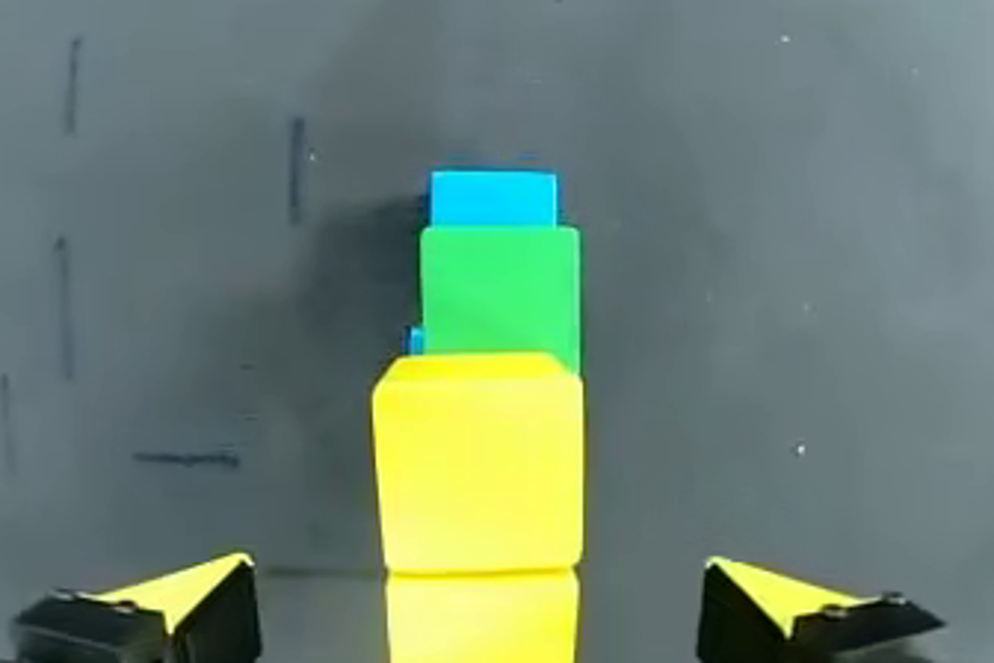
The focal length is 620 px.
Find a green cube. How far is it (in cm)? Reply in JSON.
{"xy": [495, 282], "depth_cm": 11.7}
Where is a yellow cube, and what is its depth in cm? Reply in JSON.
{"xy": [477, 430], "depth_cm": 9.0}
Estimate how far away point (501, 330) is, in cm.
11.8
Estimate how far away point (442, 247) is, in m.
0.12
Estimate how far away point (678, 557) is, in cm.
18.5
